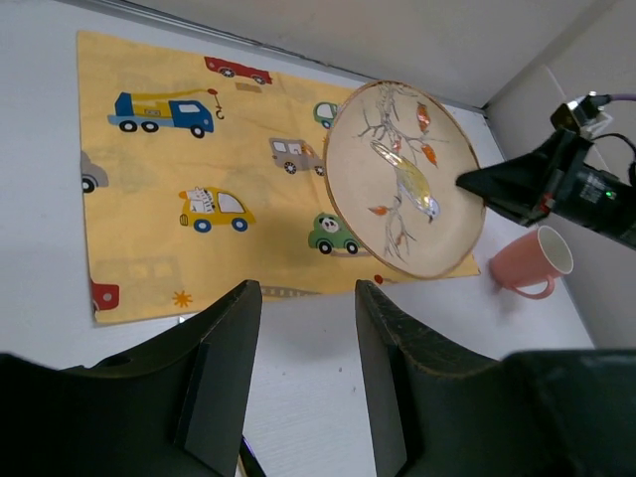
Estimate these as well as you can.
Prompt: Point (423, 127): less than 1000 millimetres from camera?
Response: yes

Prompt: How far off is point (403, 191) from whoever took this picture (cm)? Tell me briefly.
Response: Point (403, 191) has a depth from the camera of 39.4 centimetres.

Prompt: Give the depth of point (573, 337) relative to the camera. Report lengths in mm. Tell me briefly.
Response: The range from the camera to point (573, 337) is 710 millimetres.

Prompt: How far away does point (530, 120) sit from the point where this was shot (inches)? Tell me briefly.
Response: In camera coordinates, point (530, 120) has a depth of 34.8 inches.

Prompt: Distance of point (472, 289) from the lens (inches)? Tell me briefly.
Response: Point (472, 289) appears at a camera distance of 24.4 inches.

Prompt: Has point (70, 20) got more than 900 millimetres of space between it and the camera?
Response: no

